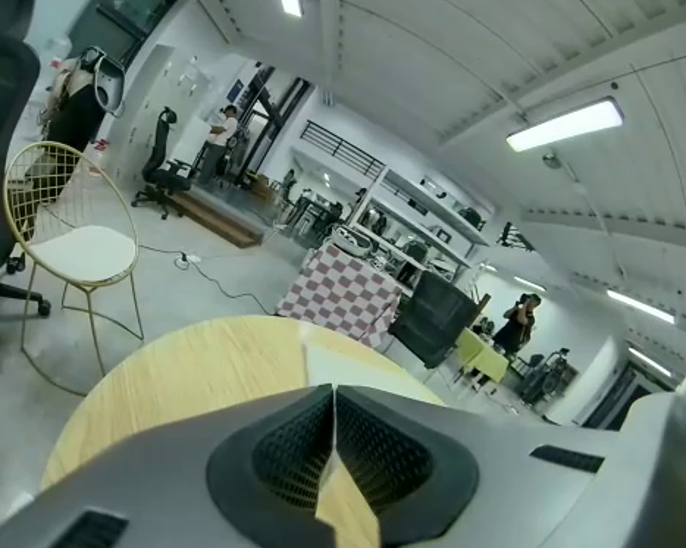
Question: What distance separates the point at x=363, y=204 from the camera in feet? Tell me briefly.
Answer: Somewhere near 8.8 ft.

Question: Depth check: which is nearer the camera, the point at x=222, y=131 or the point at x=134, y=275? Tell me briefly.
Answer: The point at x=134, y=275 is the nearer one.

Question: How far off is the point at x=395, y=90 from whoever took this picture in feet? Tell me briefly.
Answer: Around 8.2 ft.

Question: How far is it from the point at x=134, y=275 over to the point at x=395, y=90 in feet? Tell me briefly.
Answer: Best guess: 11.7 ft.

Question: In this image, is the point at x=226, y=250 over 4 ft away from the camera?
Answer: Yes.

Question: Give me the range from the camera to the point at x=222, y=132. Measure in feet. Tell me briefly.
Answer: Depth: 10.1 ft.

Question: How far away from the viewer does the point at x=169, y=300 sit in feet? Tell me briefly.
Answer: Approximately 3.8 ft.

